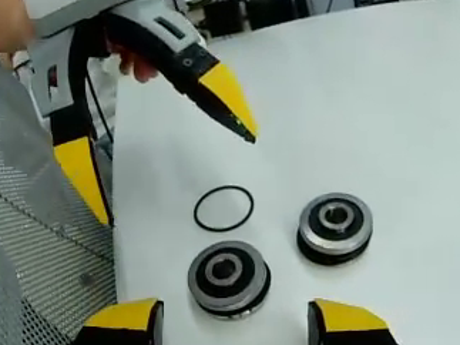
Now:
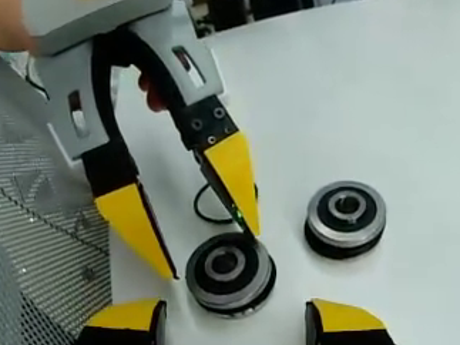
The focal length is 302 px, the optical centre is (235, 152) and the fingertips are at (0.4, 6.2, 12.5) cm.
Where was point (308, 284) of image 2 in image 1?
[301, 289]
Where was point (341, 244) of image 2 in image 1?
[330, 252]
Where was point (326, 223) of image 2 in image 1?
[317, 232]
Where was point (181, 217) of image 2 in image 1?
[182, 225]
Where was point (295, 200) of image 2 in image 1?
[288, 210]
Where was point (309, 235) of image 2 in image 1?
[301, 244]
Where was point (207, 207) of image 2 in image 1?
[206, 216]
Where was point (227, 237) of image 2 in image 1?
[225, 244]
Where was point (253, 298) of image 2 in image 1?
[250, 301]
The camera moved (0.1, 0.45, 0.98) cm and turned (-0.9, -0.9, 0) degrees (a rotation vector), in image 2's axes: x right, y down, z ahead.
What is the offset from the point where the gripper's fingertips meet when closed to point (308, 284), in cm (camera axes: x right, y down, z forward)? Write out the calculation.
Match in image 1: (301, 289)
Lens distortion: too large to triangulate
Estimated depth: about 13.6 cm
Right of the camera: about 3.6 cm
Down from the camera: about 6.5 cm
Offset = (right, down, depth) - fingertips = (3.6, 6.5, 13.6) - (0.4, 6.2, 12.5) = (3.2, 0.3, 1.1) cm
Is that point where the fingertips would close? maybe
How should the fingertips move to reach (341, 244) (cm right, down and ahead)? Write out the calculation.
Match in image 1: (330, 252)
Lens distortion: too large to triangulate
Estimated depth: about 13.4 cm
Right of the camera: about 5.1 cm
Down from the camera: about 4.4 cm
Offset = (right, down, depth) - fingertips = (5.1, 4.4, 13.4) - (0.4, 6.2, 12.5) = (4.7, -1.8, 0.9) cm
Is that point where the fingertips would close? maybe
